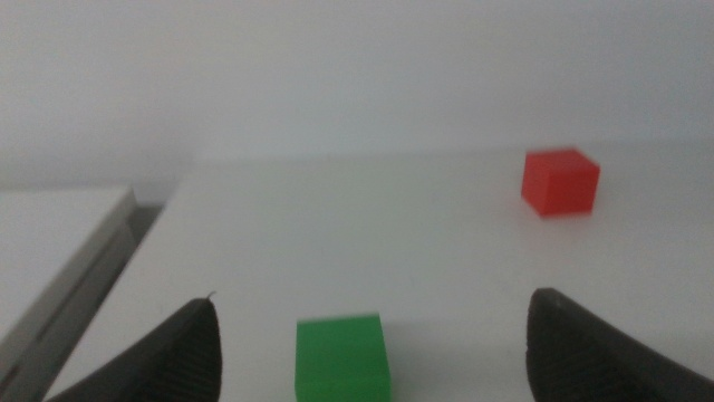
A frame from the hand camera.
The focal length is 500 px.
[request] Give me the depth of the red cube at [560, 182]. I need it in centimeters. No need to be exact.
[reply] Approx. 47 cm
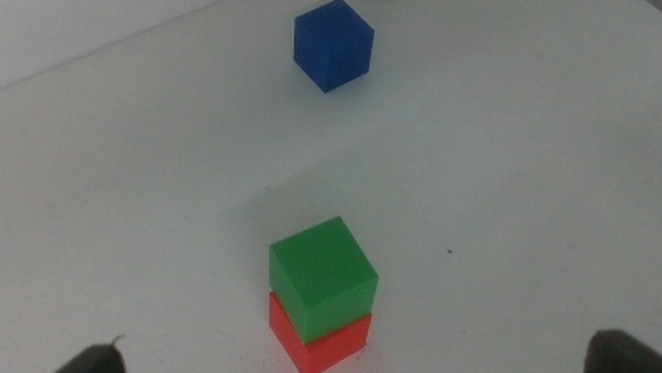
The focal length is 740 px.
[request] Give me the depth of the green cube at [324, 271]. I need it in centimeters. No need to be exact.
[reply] Approx. 44 cm
